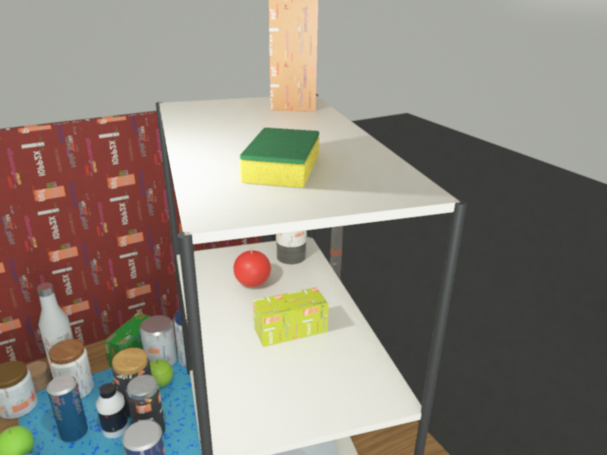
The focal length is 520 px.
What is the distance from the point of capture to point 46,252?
1347mm

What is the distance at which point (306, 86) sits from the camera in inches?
34.10

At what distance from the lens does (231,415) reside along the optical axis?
2.258 feet

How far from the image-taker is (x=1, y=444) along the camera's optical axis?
96.1 cm

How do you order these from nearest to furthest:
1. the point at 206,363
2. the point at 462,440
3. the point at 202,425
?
1. the point at 202,425
2. the point at 206,363
3. the point at 462,440

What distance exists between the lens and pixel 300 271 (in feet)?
3.317

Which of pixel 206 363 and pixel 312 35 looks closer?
pixel 206 363

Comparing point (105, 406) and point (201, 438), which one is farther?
point (105, 406)

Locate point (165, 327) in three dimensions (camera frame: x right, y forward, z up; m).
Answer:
(-0.314, 1.184, -0.227)

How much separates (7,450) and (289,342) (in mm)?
587

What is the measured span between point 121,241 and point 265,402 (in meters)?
0.880

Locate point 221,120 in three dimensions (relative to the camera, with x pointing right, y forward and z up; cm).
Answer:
(-13.1, 82.8, 17.1)

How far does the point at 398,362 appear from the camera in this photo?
8.597ft

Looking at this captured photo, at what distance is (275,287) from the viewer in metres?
0.960

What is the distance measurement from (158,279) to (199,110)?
79.5cm

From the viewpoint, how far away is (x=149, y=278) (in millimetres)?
1529

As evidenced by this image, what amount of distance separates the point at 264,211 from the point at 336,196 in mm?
86

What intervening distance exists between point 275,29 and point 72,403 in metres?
0.781

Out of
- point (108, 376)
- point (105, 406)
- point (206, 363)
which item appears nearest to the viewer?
point (206, 363)

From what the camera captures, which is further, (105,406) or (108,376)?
(108,376)

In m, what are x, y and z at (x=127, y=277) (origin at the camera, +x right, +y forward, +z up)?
(-0.504, 1.492, -0.143)

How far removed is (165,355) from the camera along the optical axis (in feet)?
3.929

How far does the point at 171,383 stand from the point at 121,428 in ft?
0.525
